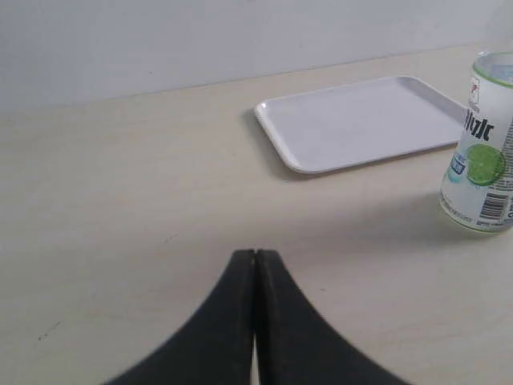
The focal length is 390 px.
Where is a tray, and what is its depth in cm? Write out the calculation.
Pixel: (358, 123)
Edge pixels: (271, 140), (460, 105)
Apparent size = sqrt((460 - 271)**2 + (140 - 105)**2) = 192 px
Real size ~ 26.6 cm
Depth = focal length * real size / apparent size = 390 * 26.6 / 192 = 54.0 cm
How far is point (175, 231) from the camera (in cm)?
38.5
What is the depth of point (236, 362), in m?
0.063
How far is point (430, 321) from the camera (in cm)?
28.9
